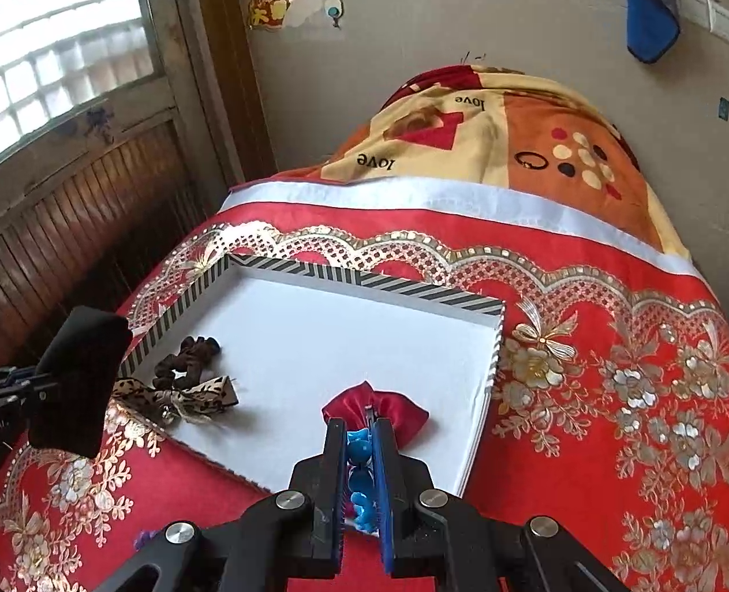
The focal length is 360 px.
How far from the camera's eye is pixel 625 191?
0.405m

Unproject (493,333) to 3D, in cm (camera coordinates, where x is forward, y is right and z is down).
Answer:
(32.4, 12.3, 3.4)

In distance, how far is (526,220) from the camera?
380 millimetres

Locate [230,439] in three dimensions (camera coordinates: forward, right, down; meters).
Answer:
(0.264, -0.112, 0.118)

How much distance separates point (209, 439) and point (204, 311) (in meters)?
0.175

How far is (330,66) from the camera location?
2.124 feet

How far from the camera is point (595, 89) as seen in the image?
18.79 inches

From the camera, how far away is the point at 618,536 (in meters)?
0.165

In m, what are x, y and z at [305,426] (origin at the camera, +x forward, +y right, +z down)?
(0.271, -0.048, 0.105)

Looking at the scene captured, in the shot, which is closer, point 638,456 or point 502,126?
point 638,456

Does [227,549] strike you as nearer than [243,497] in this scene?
Yes

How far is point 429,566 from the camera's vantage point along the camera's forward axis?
55 mm

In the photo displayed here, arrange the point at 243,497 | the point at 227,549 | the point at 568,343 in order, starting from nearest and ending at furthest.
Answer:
the point at 227,549 → the point at 243,497 → the point at 568,343

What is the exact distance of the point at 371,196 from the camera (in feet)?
1.494

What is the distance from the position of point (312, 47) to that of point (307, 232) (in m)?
0.493

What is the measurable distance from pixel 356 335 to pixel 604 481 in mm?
261

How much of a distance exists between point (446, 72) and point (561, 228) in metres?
0.402

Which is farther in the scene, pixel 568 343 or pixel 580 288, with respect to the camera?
pixel 580 288

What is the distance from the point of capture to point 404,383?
29.4cm

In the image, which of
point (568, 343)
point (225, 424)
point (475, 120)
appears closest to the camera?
point (225, 424)

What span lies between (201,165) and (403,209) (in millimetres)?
510

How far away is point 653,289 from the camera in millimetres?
318

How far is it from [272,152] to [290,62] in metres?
0.247
